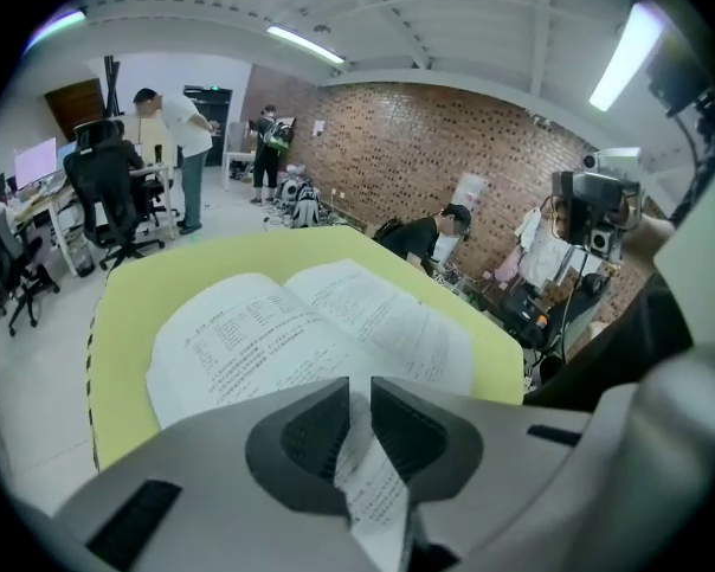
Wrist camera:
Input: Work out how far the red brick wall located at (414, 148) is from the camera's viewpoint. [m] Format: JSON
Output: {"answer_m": 2.12}
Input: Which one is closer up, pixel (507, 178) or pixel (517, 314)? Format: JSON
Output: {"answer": "pixel (517, 314)"}
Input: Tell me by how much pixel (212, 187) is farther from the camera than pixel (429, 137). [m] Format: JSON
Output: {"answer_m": 0.91}
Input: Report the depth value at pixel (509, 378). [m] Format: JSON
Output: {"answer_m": 0.24}
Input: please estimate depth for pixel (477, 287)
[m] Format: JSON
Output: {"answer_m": 2.16}
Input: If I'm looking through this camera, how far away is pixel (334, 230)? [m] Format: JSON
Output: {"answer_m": 0.51}
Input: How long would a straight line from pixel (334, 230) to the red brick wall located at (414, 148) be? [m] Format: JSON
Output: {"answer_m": 2.56}
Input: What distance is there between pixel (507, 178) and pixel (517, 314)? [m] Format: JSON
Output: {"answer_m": 1.61}
